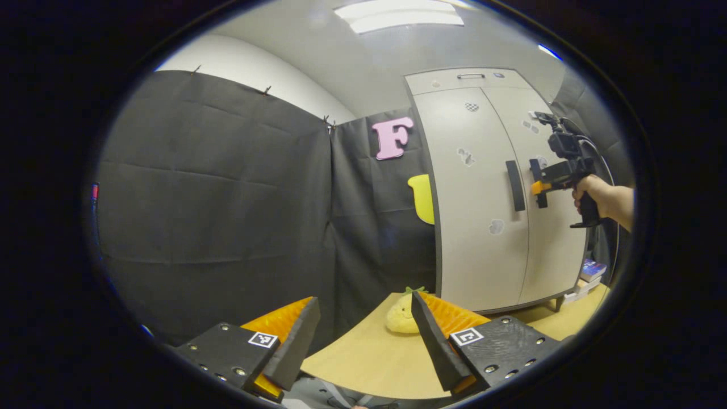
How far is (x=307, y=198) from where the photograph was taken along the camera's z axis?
1.07 meters

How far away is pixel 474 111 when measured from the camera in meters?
0.43

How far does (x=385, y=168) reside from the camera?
3.904ft

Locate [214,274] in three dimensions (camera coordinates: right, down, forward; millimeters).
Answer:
(-590, 307, 503)

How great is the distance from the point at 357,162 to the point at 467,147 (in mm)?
902

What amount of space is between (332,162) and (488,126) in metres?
1.11

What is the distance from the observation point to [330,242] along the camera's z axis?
1.19 meters

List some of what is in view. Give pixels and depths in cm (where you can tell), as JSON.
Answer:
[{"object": "tan wooden table", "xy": [369, 363]}, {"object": "tall grey double-door shoe cabinet", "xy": [488, 193], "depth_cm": 41.5}]

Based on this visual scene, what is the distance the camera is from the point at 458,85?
449 mm

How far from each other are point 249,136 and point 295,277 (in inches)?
34.46

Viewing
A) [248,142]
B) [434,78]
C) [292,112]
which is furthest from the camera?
[292,112]

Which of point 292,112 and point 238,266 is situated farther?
point 292,112

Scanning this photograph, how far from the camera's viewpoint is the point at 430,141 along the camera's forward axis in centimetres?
50.7

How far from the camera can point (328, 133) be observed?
139.6cm

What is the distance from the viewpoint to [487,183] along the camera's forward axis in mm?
418

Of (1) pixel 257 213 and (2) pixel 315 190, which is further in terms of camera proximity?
(2) pixel 315 190

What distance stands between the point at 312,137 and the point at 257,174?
0.60 meters

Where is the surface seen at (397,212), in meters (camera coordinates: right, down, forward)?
(0.230, 0.039, 1.140)
